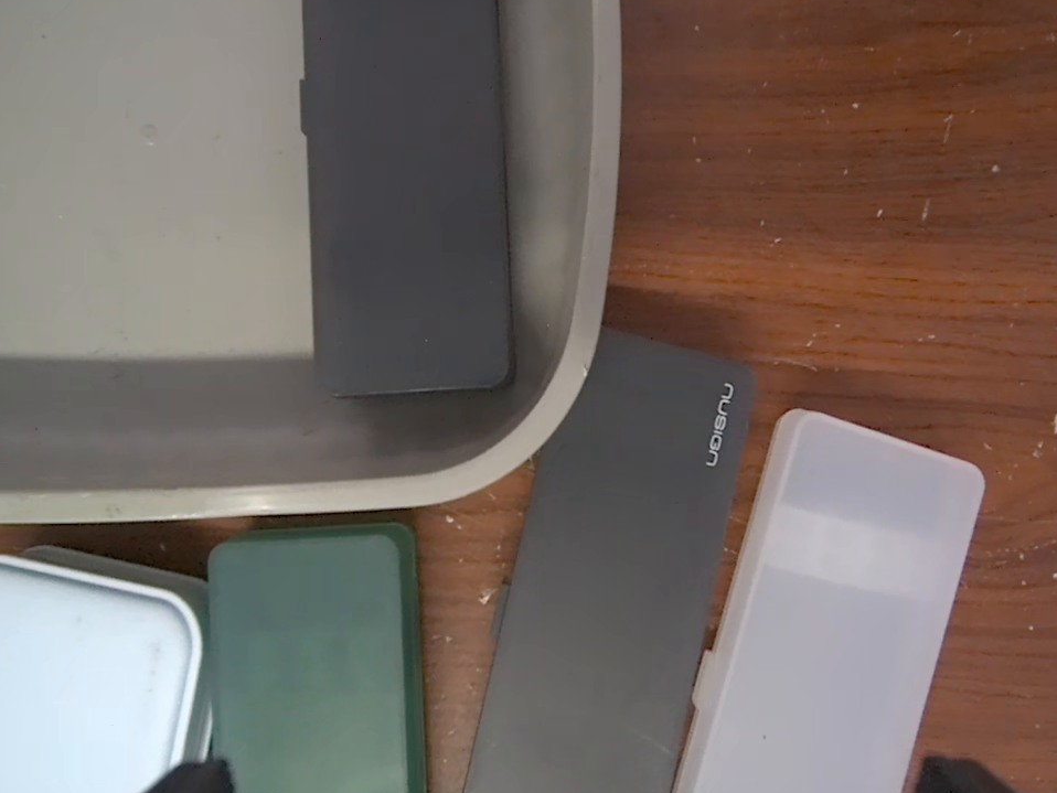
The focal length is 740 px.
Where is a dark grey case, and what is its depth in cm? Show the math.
Location: (610, 595)
Edge pixels: (499, 625), (696, 669)
Size in the image = √((696 - 499)² + (669 - 625)²) = 202 px
Actual size ≈ 6.9 cm
Distance from the camera = focal length · actual size / size in the image = 740 · 6.9 / 202 = 25.3 cm
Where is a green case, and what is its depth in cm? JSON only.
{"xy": [316, 613], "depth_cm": 25.6}
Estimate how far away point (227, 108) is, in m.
0.295
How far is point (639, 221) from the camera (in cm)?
29.0
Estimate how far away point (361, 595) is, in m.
0.257
